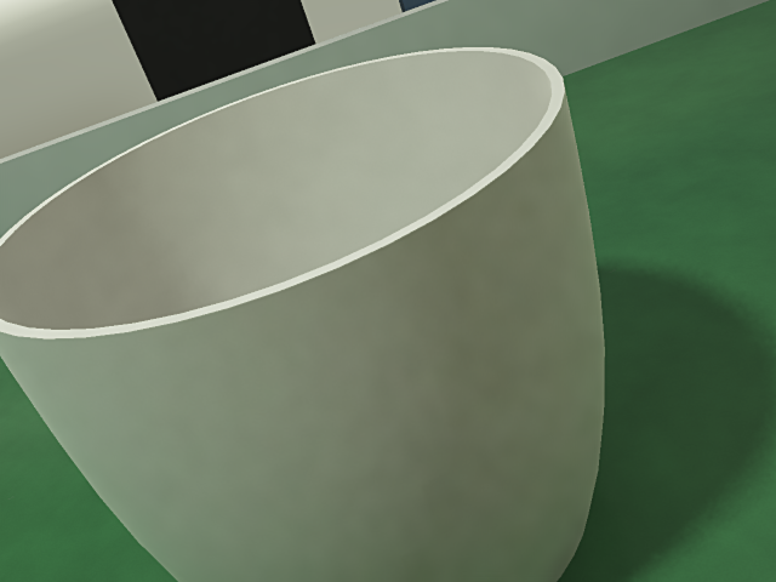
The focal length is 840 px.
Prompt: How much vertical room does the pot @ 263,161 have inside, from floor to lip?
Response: 16.8 cm

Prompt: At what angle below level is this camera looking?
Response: 28 deg

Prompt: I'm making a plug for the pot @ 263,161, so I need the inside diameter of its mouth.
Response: 20.4 cm

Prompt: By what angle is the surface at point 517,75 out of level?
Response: 90 deg

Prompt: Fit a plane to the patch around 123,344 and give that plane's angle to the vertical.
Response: 0 deg

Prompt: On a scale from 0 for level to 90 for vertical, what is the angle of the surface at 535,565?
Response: 75 deg

